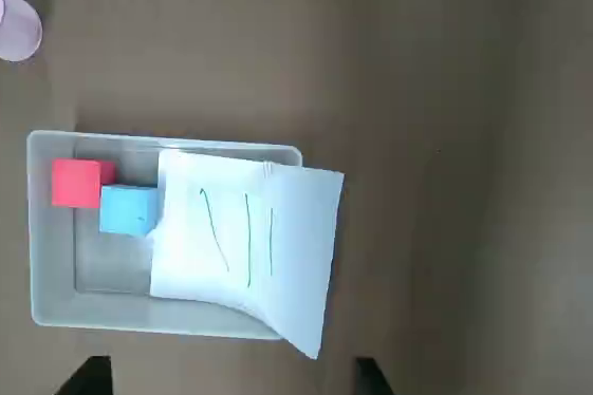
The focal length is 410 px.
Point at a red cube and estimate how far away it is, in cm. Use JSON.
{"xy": [76, 182], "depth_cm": 51.9}
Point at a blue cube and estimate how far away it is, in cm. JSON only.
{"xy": [127, 209], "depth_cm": 52.8}
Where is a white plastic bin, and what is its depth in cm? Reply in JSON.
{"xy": [53, 309], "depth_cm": 53.6}
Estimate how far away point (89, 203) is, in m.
0.52
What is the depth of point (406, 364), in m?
0.63
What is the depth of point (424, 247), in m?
0.60
